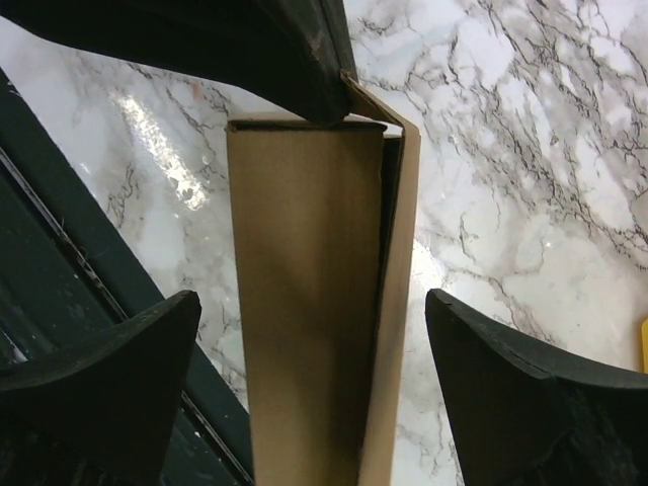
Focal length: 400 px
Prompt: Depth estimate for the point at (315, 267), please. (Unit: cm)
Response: About 14.1 cm from the camera.

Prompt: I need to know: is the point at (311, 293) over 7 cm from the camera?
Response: Yep.

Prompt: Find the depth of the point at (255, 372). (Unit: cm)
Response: Looks like 15.4 cm.

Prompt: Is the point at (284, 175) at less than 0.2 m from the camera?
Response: Yep.

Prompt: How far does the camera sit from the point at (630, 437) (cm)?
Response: It's about 5.3 cm away.

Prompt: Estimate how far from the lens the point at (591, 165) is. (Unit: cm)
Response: The camera is 26.5 cm from the point at (591, 165).

